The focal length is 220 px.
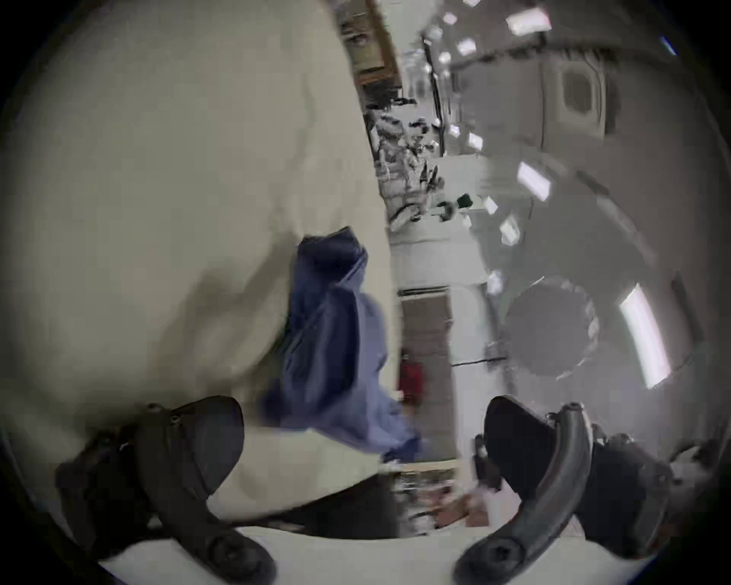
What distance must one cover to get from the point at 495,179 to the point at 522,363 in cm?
581.7

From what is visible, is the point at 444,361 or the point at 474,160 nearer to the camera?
the point at 444,361

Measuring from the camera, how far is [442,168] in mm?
5030

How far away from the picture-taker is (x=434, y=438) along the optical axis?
93.6cm

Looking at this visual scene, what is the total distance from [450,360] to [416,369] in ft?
0.81

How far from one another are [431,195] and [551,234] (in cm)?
532.9

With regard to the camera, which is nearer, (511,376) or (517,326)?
(517,326)

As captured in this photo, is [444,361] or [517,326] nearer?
[444,361]

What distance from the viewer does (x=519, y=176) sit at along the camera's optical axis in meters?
4.66

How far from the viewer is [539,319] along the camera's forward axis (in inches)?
53.38

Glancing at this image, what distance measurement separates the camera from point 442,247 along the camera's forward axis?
3.41 metres

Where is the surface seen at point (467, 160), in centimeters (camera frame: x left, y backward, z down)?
(-276.3, -477.3, -360.5)

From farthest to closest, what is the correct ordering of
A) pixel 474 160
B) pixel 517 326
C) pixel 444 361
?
pixel 474 160 > pixel 517 326 > pixel 444 361

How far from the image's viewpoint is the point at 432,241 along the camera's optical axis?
3.54m

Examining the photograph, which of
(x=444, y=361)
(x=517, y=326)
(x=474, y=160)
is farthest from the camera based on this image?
(x=474, y=160)

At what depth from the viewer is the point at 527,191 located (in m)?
4.90

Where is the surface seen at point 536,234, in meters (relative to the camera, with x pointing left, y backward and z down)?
(-5.632, -5.531, -1.941)

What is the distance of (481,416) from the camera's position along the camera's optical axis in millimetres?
4859

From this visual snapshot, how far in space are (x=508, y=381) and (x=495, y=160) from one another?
20.814 ft

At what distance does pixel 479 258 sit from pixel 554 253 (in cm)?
408.6

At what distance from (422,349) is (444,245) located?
2610 millimetres

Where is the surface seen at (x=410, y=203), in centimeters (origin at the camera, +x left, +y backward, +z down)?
(-56.3, -256.4, -114.4)

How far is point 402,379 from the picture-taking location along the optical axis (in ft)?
3.51
